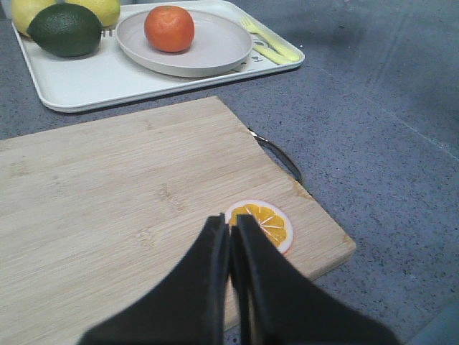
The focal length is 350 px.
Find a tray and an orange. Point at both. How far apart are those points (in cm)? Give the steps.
Tray: pixel (99, 80), depth ~ 44.7 cm
Orange: pixel (169, 24), depth ~ 47.9 cm
Gap across the image ~ 11.7 cm
Depth gap = 47.9 - 44.7 = 3.2 cm
Straight-line distance = sqrt(gap across the image**2 + depth gap**2) = sqrt(11.7**2 + 3.2**2) = 12.1 cm
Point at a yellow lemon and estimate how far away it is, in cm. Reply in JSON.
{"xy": [105, 11], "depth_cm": 52.0}
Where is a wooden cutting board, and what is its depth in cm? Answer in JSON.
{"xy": [107, 199], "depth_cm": 29.3}
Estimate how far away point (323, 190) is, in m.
0.355
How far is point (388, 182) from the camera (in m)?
0.375
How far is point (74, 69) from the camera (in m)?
0.460
